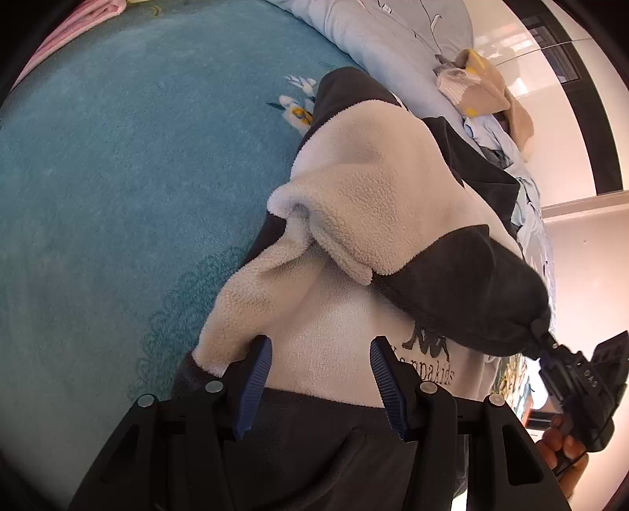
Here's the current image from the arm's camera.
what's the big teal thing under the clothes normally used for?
It's used for sleeping or resting on.
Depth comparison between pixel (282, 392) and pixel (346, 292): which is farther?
pixel (346, 292)
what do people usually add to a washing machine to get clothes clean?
laundry detergent
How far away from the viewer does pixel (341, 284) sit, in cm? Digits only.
15.2
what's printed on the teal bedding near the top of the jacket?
white flowers with yellow-orange centers
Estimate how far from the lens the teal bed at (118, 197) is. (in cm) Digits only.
10.0
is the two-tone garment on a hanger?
No, it's lying on the teal bedding.
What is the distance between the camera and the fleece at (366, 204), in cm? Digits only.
11.6
